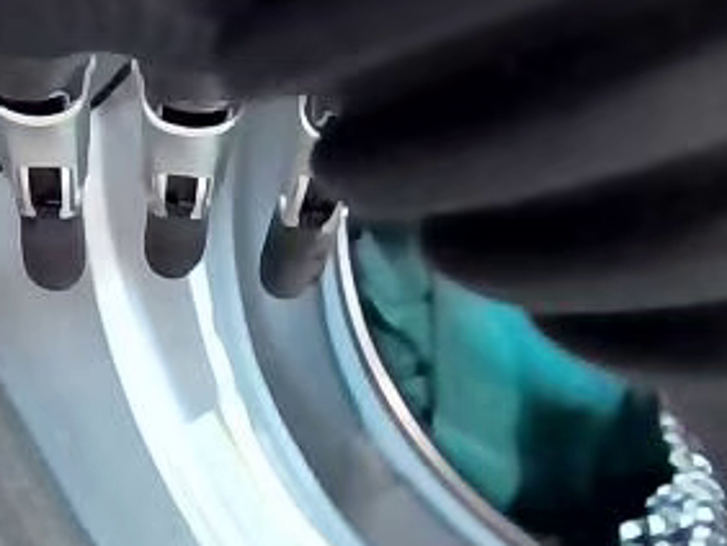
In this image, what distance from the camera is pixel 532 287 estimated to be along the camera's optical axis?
0.260ft

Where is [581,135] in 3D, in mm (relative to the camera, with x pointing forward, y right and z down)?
(66, 16, -10)

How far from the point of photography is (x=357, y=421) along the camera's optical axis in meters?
0.34

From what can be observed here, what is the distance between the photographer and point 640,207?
72 millimetres

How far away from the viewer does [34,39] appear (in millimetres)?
88

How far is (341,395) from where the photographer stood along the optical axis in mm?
336

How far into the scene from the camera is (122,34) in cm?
8.4

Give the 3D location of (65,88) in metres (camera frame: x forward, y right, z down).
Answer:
(0.143, -0.056, -0.035)

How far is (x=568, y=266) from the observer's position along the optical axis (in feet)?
0.25

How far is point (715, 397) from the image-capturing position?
0.08m

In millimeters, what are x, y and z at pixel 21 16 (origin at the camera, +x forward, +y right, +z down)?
(84, -37, -28)

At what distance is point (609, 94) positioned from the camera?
6.4 cm
